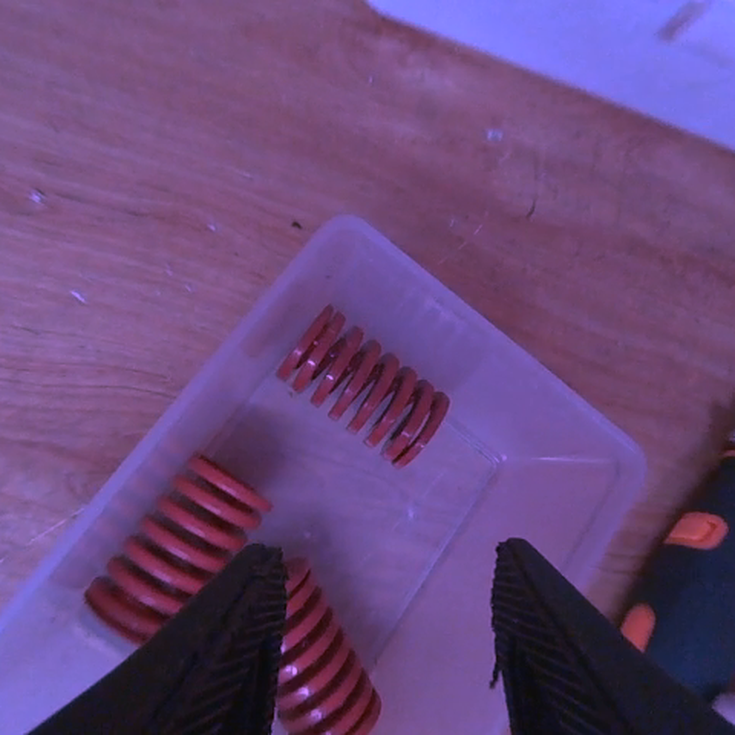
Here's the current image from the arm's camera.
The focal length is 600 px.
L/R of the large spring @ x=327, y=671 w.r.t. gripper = Left.
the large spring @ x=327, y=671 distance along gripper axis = 42 mm.
